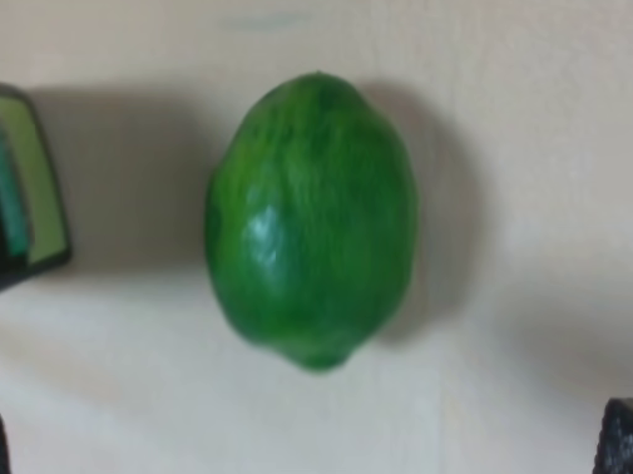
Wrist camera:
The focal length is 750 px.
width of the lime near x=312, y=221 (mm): 63
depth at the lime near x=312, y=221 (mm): 196
